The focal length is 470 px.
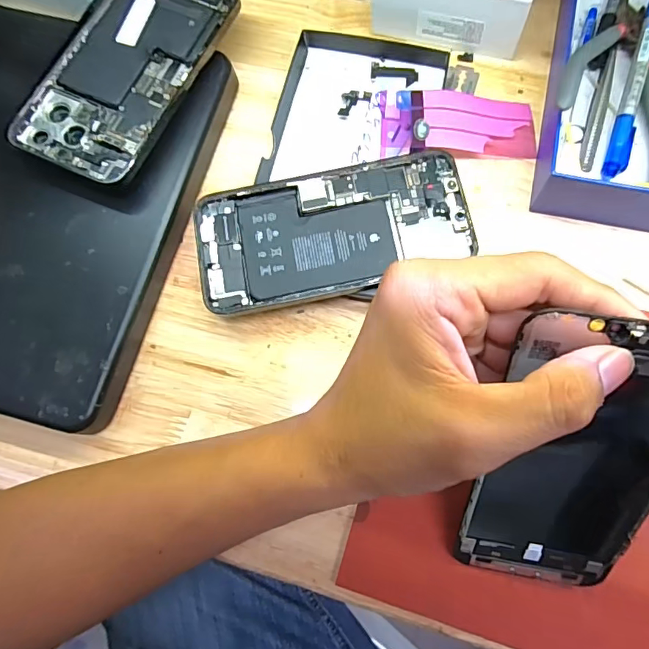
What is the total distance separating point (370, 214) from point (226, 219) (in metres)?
0.09

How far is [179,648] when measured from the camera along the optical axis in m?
0.36

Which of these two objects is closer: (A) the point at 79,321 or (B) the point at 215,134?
(A) the point at 79,321

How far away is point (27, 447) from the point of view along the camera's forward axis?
0.29 meters

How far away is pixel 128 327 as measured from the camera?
0.28 metres

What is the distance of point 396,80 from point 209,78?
12.3cm

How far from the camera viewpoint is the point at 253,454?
18.8 centimetres

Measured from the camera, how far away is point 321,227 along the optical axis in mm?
278

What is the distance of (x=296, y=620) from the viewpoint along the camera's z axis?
1.270ft

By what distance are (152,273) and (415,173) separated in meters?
0.17

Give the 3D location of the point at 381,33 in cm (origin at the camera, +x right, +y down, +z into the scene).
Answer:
(4.1, -20.5, 32.9)

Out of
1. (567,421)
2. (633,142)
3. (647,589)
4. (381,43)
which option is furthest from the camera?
(381,43)

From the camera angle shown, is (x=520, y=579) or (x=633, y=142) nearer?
(x=520, y=579)

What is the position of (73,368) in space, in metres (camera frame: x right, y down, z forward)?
(-0.140, 0.025, 0.276)

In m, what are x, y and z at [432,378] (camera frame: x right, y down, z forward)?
(0.035, 0.017, 0.147)

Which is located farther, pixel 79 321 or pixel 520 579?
pixel 79 321

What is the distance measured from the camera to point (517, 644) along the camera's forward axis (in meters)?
0.23

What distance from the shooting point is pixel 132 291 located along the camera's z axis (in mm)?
283

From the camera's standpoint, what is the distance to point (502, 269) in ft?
0.48

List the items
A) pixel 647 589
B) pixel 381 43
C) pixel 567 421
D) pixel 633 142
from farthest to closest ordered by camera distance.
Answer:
pixel 381 43
pixel 633 142
pixel 647 589
pixel 567 421

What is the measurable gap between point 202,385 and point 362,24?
274 millimetres

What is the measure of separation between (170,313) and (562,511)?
28.1 cm

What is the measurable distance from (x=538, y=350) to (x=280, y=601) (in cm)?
33.0
